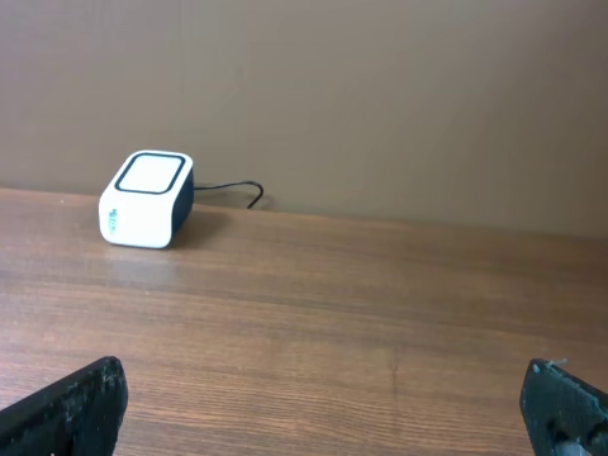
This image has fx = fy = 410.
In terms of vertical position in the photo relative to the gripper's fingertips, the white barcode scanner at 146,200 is further up.
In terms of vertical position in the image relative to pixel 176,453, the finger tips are further up.
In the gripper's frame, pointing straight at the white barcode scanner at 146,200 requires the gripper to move down.
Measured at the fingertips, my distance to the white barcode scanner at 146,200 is 45 centimetres.
